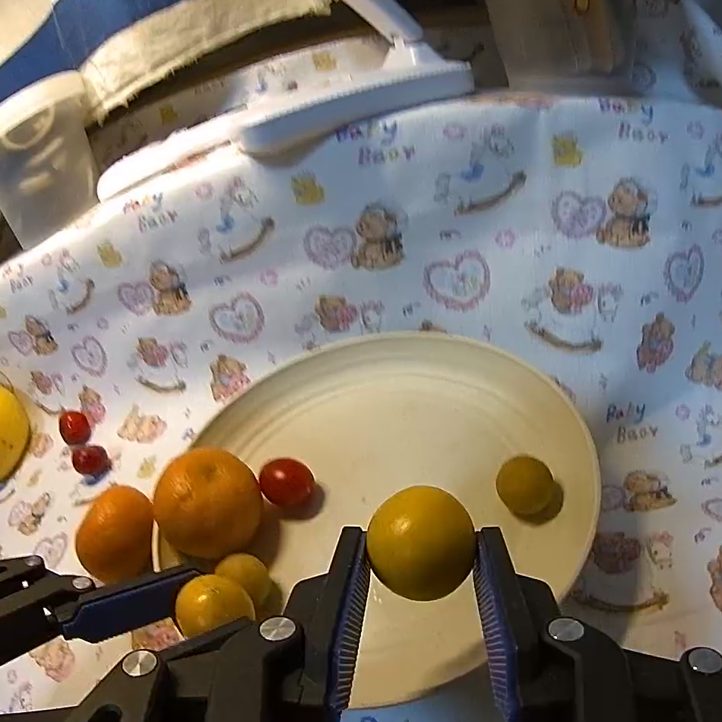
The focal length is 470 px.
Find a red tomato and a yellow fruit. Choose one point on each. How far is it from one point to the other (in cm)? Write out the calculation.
Red tomato: pixel (288, 482), depth ≈ 20.1 cm
Yellow fruit: pixel (419, 536), depth ≈ 10.9 cm
Difference across the image ≈ 5.9 cm
Depth difference = 20.1 − 10.9 = 9.2 cm
Distance = √(difference across the image² + depth difference²) = √(5.9² + 9.2²) = 10.9 cm
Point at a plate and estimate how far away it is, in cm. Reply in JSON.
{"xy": [389, 413], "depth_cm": 24.6}
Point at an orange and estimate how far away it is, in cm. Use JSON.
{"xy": [207, 498], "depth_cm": 17.3}
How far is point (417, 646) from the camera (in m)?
0.153
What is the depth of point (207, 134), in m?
0.233
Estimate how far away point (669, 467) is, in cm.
23.1
